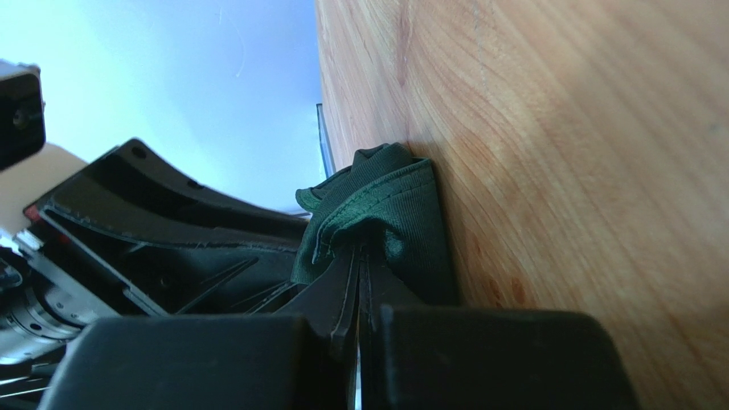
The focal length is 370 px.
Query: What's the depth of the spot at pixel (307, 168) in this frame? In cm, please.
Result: Roughly 71.2 cm.
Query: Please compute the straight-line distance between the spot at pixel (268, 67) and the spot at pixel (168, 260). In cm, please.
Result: Roughly 42.6 cm.
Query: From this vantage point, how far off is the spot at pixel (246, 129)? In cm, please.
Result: Roughly 61.6 cm.
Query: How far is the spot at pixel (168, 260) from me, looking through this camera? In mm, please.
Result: Roughly 174 mm.
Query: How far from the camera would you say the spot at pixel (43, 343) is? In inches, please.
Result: Roughly 7.9 in.
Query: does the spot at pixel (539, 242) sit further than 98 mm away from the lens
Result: No.
